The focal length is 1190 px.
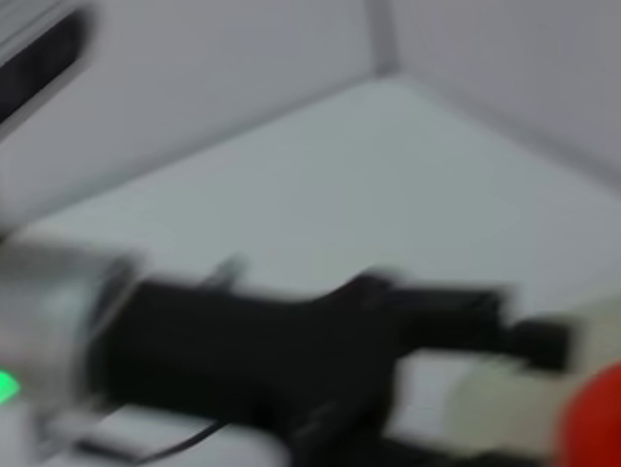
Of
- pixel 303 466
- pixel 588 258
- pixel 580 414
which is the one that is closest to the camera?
pixel 303 466

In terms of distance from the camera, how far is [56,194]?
2.793ft

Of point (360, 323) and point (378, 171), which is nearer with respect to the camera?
point (360, 323)

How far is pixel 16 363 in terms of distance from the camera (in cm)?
38.3

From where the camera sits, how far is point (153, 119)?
86.0 centimetres

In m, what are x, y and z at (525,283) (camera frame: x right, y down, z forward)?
(0.117, 0.028, 0.657)

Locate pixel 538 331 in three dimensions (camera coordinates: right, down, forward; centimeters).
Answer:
(7.5, 3.2, 39.1)

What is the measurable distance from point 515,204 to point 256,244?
162mm

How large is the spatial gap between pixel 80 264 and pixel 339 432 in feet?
0.339

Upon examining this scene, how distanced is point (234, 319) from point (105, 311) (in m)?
0.042

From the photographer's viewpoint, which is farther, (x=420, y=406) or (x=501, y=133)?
(x=501, y=133)

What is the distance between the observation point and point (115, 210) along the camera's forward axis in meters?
0.832

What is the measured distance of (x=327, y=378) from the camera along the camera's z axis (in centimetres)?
36.3

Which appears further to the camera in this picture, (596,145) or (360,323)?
(596,145)

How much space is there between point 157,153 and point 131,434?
0.996ft

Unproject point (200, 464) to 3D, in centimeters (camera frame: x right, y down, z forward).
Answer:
(-5.4, 11.4, 58.5)

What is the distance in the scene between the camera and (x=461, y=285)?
0.667 meters

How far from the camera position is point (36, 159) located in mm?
835

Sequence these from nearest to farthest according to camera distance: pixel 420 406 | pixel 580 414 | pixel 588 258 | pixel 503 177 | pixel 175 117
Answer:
pixel 580 414, pixel 420 406, pixel 588 258, pixel 503 177, pixel 175 117

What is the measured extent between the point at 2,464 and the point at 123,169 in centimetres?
29.9

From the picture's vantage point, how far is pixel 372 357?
0.367 m

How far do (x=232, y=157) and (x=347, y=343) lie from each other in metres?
0.506

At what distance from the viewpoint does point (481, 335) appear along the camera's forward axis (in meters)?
0.385
